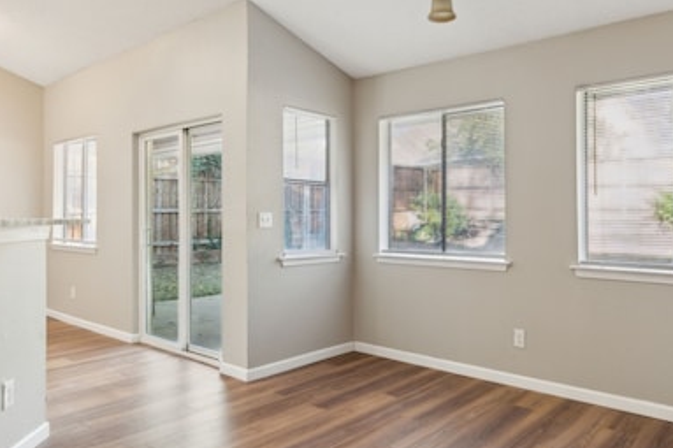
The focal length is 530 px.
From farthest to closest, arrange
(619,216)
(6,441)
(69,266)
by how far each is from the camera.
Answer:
(69,266)
(619,216)
(6,441)

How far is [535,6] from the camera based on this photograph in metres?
3.23

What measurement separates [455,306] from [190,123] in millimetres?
2704

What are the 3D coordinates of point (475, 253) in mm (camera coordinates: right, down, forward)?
(1091, 234, 4034)

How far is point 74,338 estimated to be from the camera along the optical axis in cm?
566

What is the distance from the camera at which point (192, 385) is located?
400cm

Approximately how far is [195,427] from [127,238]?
2692mm

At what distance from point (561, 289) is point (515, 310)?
390 millimetres

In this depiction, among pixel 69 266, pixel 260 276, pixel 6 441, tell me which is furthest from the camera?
pixel 69 266

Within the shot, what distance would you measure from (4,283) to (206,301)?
2.12 meters

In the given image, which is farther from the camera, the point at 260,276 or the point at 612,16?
the point at 260,276

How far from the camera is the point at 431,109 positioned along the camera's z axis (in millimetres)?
4261

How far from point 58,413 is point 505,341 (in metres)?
2.97

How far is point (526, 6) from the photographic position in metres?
3.25

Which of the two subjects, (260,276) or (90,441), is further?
(260,276)

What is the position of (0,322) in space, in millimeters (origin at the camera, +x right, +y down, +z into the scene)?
(-1554, 465, 2702)

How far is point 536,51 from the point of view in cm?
359

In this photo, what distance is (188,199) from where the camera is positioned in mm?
4890

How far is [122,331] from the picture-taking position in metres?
5.49

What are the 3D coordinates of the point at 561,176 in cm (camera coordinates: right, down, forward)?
(153, -32, 345)

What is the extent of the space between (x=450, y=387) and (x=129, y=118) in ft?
12.9

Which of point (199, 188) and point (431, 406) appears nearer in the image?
point (431, 406)

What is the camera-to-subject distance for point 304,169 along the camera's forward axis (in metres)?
4.55
